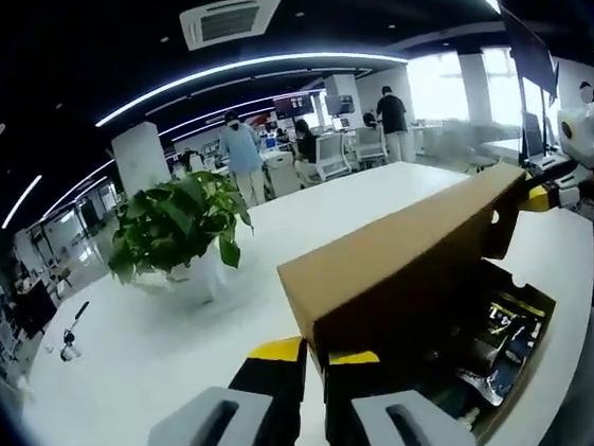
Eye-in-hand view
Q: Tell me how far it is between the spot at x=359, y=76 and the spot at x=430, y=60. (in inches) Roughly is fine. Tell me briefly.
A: The spot at x=430, y=60 lies at a distance from the spot at x=359, y=76 of about 93 in.
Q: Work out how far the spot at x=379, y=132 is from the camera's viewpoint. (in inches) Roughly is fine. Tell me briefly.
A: The camera sees the spot at x=379, y=132 at a depth of 119 in.
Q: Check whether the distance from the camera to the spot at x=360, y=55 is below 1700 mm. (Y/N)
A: N
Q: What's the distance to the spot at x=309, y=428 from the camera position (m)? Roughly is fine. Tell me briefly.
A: The camera is separated from the spot at x=309, y=428 by 0.19 m.
